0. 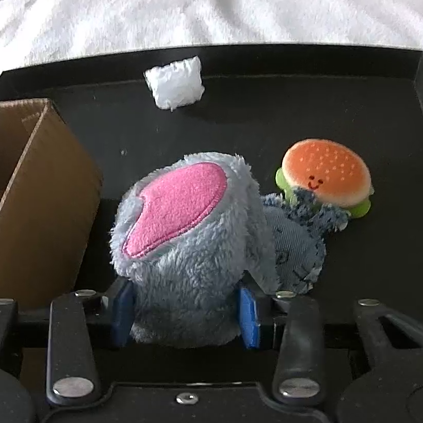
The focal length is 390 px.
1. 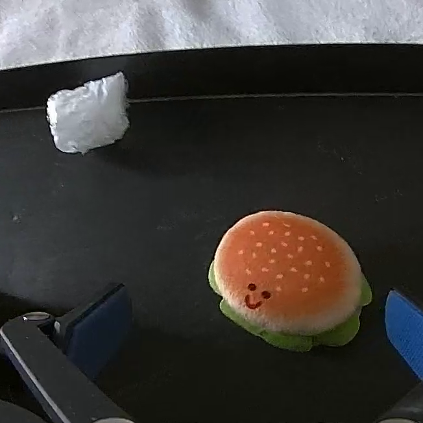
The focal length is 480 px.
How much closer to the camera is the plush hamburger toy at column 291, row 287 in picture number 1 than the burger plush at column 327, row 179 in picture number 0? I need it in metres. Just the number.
0.049
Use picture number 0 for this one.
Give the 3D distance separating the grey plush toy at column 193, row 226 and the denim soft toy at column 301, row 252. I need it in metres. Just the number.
0.106
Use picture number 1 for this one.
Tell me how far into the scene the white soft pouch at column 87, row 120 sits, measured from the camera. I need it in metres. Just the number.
0.236
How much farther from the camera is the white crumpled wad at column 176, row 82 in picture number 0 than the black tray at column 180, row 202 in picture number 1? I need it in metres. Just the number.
0.064
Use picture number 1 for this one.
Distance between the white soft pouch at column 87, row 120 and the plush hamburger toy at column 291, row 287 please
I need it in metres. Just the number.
0.140
